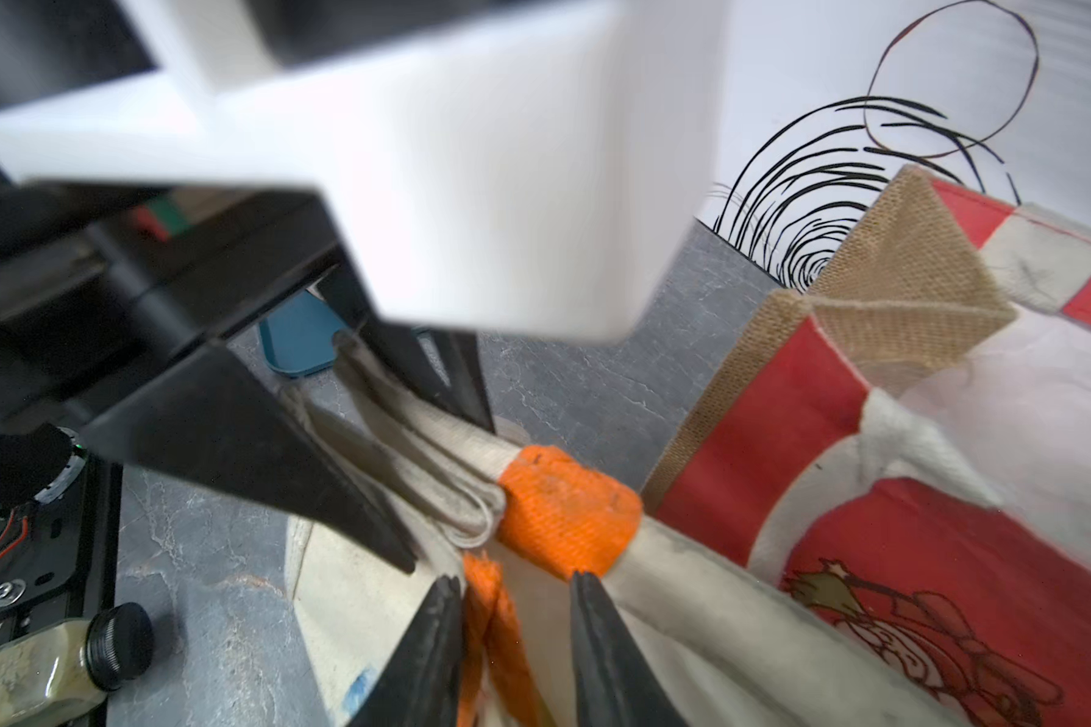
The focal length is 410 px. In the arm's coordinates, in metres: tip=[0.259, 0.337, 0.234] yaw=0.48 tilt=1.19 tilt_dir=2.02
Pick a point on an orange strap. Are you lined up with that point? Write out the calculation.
Orange strap: pixel (486, 621)
Spot straight below the gripper: (519, 592)
Error right in the image ≈ -0.008 m
Error up in the image ≈ -0.006 m
Image right, in the arm's axes = (cos(yaw), sin(yaw)) = (cos(0.48), sin(0.48)) = (0.887, 0.462)
Image up, in the arm's axes = (-sin(yaw), cos(yaw)) = (-0.462, 0.887)
Move = error right × image right + error up × image up = -0.008 × (0.887, 0.462) + (-0.006) × (-0.462, 0.887) = (-0.004, -0.009) m
Goal = tip + move = (0.259, 0.337) + (-0.004, -0.009) = (0.255, 0.328) m
Length of the move = √((-0.004)² + (-0.009)²) = 0.010 m
Lined up (within 0.02 m)? 0.010 < 0.02, so yes
